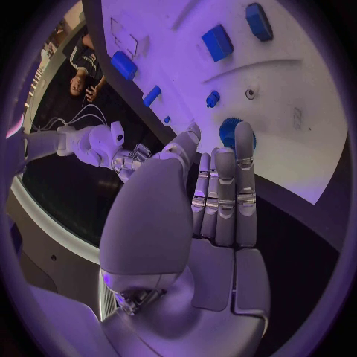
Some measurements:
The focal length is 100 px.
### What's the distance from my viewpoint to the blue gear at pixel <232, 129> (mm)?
132 millimetres from the camera.

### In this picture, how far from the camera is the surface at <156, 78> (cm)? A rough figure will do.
Estimated at 16 centimetres.

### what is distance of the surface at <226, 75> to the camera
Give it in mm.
Depth: 87 millimetres.

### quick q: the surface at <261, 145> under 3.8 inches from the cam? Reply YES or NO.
NO.

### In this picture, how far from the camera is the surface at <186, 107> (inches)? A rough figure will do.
Depth: 7 inches.

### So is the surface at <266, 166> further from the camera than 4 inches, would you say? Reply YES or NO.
YES.

